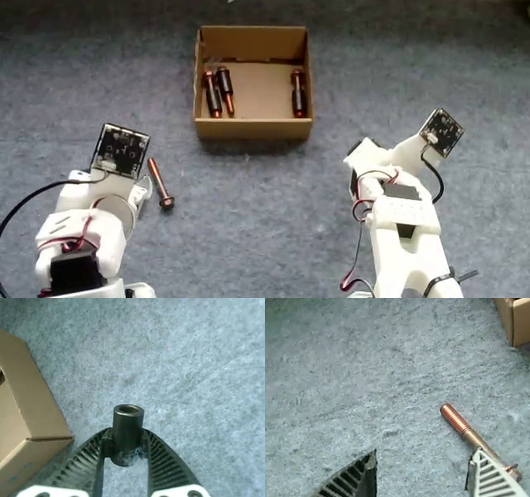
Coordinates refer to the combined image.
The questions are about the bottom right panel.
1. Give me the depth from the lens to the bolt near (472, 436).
21.0 cm
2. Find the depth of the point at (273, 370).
32.1 cm
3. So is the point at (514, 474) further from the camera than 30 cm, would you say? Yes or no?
No
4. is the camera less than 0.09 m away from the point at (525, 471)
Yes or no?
No
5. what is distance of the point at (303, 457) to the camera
26.7 cm
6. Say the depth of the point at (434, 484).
21.5 cm
